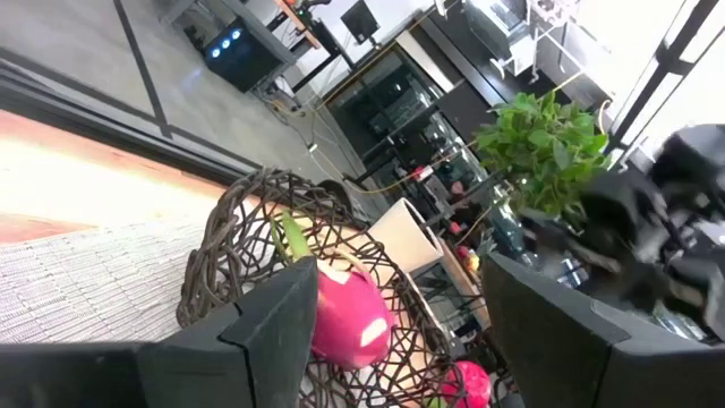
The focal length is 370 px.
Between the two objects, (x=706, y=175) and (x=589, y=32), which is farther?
(x=589, y=32)

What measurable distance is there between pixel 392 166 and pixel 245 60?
1.979 meters

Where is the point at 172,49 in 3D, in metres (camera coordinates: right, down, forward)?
(-1.390, -1.139, 2.615)

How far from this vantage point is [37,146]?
26.1 centimetres

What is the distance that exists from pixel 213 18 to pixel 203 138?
1473 mm

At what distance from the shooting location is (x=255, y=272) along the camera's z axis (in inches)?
14.36

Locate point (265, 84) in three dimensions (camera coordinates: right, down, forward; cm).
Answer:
(-95.5, -117.4, 348.3)

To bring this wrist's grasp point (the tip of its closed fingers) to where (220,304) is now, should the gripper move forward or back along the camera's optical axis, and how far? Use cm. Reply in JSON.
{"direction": "forward", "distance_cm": 7.6}

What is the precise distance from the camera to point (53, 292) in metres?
0.211

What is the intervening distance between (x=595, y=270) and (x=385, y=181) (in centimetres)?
398.2

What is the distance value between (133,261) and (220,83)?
3.080m

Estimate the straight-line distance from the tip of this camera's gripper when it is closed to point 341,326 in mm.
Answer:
238

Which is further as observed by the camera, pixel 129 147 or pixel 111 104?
pixel 111 104

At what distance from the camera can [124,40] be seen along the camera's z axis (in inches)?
85.01

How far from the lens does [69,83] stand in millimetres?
1581

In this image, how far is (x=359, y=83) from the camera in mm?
4663

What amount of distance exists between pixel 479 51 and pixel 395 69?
3.434 feet

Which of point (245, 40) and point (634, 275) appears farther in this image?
point (245, 40)

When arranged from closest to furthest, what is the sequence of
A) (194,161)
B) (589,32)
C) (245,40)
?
(194,161)
(245,40)
(589,32)

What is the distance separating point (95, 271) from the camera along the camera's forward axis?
240mm

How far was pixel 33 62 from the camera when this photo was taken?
1.486m

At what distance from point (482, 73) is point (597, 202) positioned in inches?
181.09

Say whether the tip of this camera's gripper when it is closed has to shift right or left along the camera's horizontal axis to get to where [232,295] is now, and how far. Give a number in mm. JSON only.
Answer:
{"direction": "left", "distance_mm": 76}

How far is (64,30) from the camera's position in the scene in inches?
69.31

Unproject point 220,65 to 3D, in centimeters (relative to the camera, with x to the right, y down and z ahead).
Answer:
(-118.0, -115.5, 295.6)

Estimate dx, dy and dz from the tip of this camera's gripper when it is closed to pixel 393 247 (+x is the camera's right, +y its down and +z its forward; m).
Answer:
(0.038, 0.051, 0.533)

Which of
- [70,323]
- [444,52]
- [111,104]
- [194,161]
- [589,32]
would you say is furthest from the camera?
[444,52]
